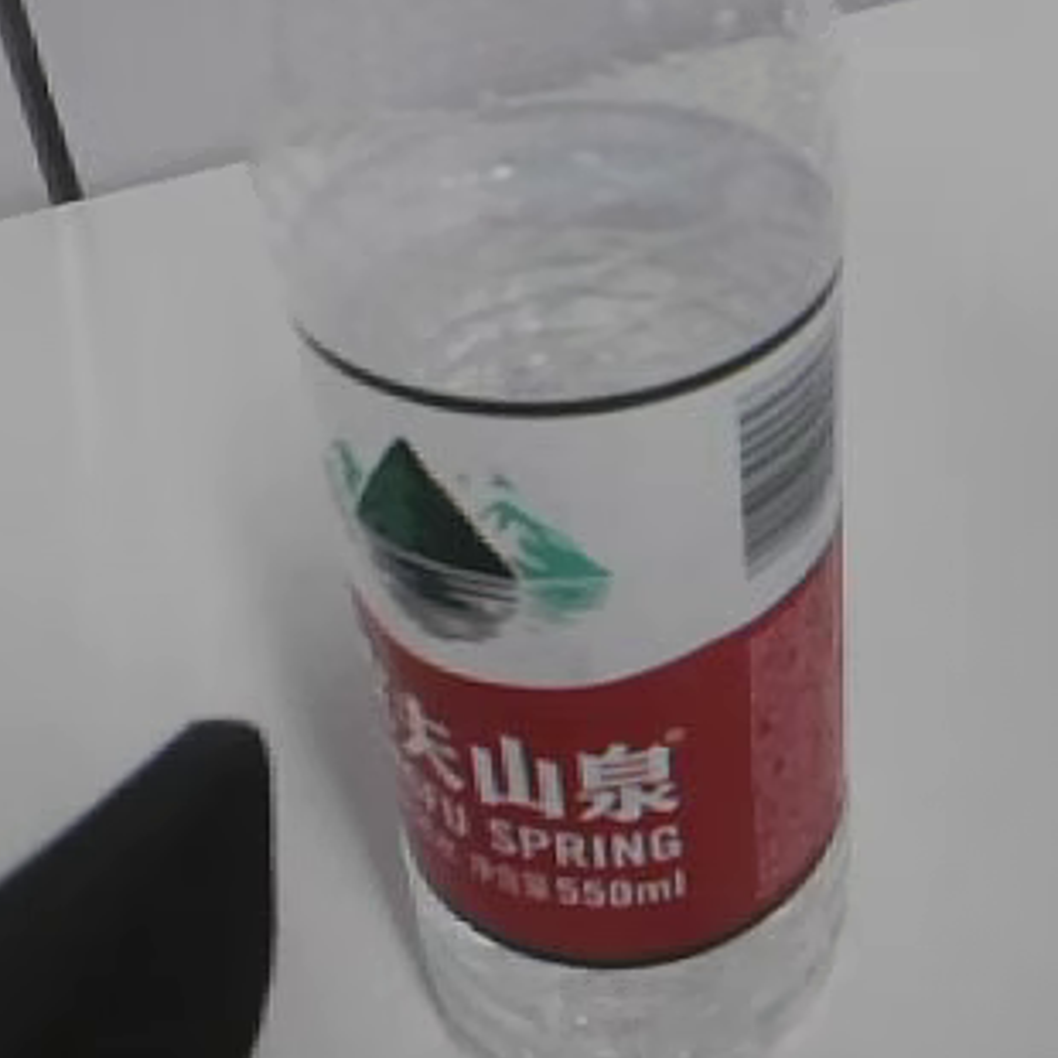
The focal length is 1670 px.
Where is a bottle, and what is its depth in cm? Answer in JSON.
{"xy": [547, 182], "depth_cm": 15.5}
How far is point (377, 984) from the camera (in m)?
0.243
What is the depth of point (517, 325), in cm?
15.6
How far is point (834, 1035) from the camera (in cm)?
23.1
